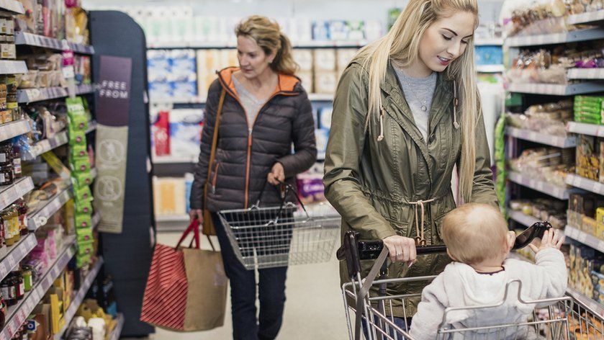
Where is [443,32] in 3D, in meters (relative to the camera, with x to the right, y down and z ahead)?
(0.40, -0.39, 2.07)

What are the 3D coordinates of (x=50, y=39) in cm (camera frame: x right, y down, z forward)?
(-112, -58, 322)

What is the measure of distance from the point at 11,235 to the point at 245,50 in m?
1.31

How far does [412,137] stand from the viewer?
2.15 m

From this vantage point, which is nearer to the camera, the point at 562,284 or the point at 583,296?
the point at 562,284

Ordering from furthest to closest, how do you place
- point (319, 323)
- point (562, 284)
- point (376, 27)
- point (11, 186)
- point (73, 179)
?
point (376, 27)
point (319, 323)
point (73, 179)
point (11, 186)
point (562, 284)

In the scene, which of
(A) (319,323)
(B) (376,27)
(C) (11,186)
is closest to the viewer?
(C) (11,186)

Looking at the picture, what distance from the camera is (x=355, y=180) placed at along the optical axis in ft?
7.08

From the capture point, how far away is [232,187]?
3.41 metres

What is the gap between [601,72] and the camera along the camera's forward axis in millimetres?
3637

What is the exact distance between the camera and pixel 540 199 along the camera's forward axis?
16.0 feet

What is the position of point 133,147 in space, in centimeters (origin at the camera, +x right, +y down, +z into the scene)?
(-98, -13, 420)

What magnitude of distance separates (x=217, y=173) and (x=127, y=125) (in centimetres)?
100

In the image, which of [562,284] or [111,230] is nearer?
[562,284]

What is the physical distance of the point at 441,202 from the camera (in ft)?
7.34

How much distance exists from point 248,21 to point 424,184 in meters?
1.51

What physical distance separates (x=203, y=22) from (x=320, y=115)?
1.51 m

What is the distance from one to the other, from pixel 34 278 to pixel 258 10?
18.1 feet

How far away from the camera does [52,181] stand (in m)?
3.55

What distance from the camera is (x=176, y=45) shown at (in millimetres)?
7241

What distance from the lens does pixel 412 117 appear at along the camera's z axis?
2.16 metres

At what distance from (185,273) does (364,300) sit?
6.31ft
